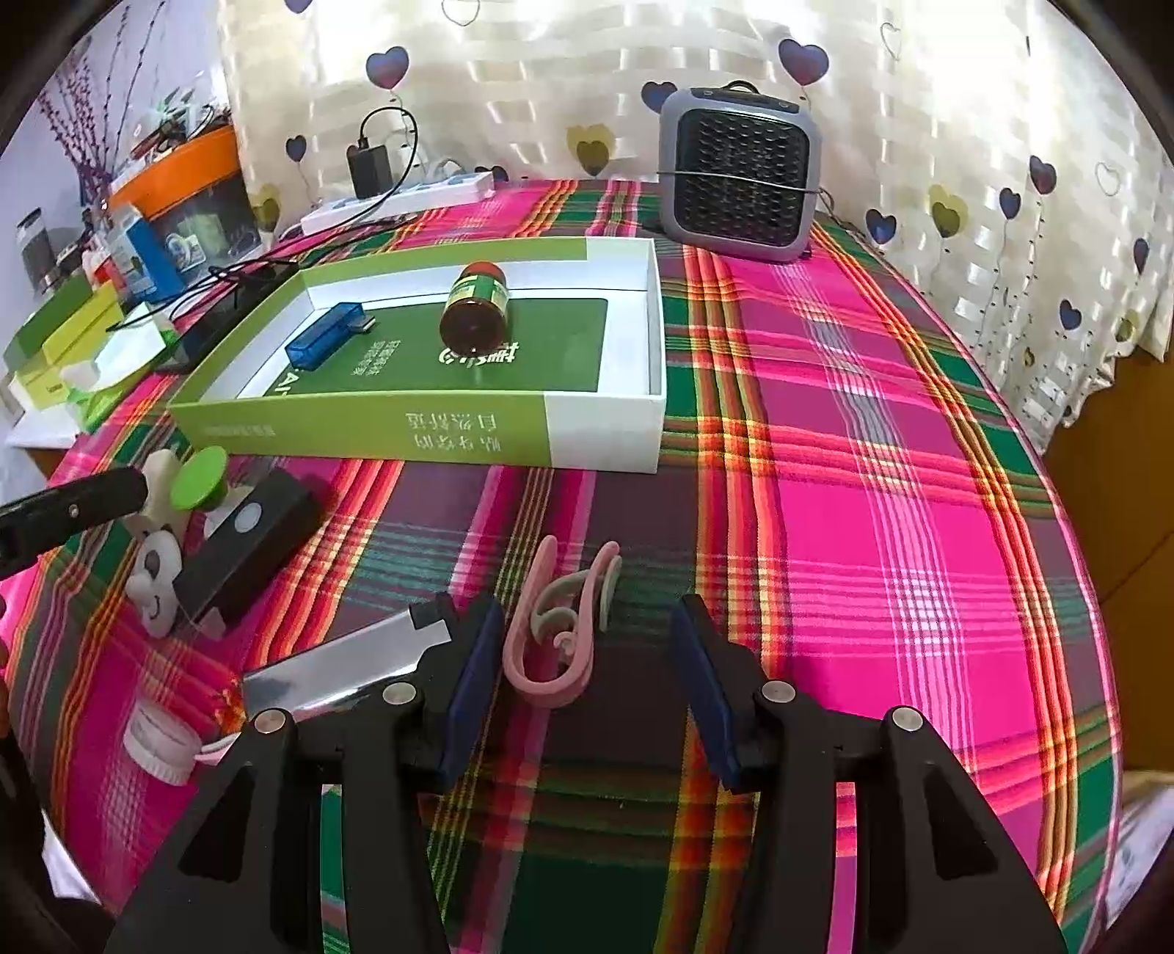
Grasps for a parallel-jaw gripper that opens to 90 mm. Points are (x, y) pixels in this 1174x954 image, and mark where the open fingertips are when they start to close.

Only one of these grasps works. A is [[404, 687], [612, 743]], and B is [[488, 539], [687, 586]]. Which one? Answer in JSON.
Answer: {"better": "B", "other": "slips"}

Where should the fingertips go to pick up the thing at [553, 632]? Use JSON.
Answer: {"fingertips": [[489, 606], [642, 644]]}

